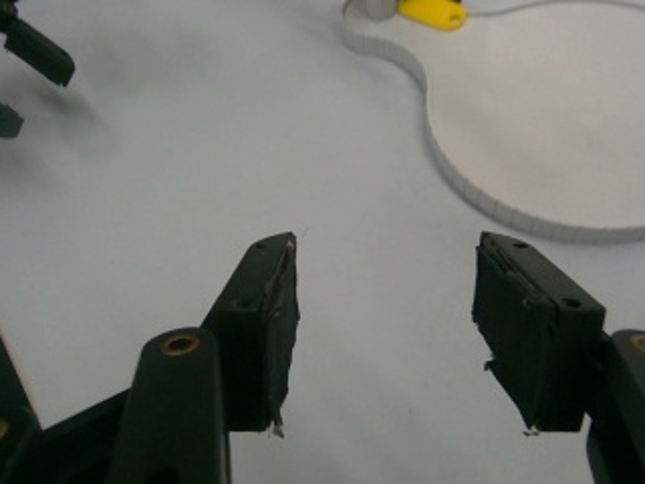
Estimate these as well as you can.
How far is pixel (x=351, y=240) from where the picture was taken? 23.8 cm
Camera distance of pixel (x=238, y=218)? 26.0 cm
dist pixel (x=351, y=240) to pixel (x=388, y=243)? 2.0 cm
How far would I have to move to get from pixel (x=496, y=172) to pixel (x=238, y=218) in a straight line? 14.6 cm
